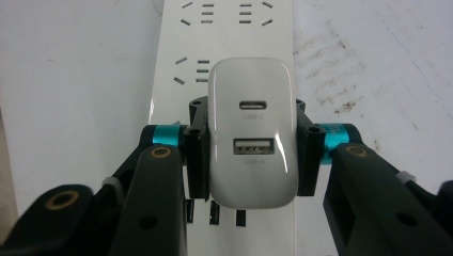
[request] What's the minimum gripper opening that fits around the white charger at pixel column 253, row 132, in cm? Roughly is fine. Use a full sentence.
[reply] A grasp on the white charger at pixel column 253, row 132 requires a jaw opening of about 3 cm.
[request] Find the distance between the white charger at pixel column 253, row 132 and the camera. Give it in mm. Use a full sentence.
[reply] The white charger at pixel column 253, row 132 is at a depth of 90 mm.
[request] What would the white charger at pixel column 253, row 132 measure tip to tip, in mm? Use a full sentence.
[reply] The longest visible dimension of the white charger at pixel column 253, row 132 is 61 mm.
